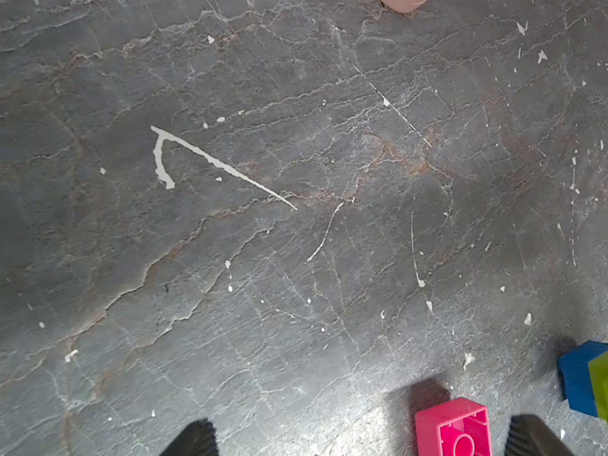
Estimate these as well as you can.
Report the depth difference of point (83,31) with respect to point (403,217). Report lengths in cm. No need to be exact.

-5 cm.

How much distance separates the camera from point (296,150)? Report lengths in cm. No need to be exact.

21 cm.

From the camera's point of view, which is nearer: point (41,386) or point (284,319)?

Point (41,386).

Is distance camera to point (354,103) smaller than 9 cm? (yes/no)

No.

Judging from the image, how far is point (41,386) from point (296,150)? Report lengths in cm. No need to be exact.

13 cm.

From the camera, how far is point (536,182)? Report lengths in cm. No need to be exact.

27 cm.

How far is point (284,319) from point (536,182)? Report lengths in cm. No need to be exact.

18 cm.

